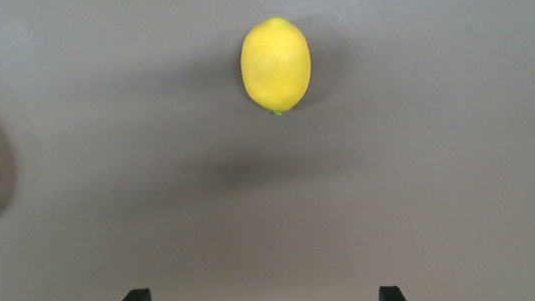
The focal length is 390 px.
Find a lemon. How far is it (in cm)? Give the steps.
Location: (274, 55)
Edges: (275, 17), (275, 113)
Span in the image = 113 - 17 = 96 px
Real span ≈ 8.8 cm
Depth = focal length × real span / span in the image = 390 × 8.8 / 96 = 35.8 cm
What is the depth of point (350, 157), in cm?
42.0
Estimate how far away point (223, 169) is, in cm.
43.0
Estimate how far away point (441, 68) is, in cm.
38.3
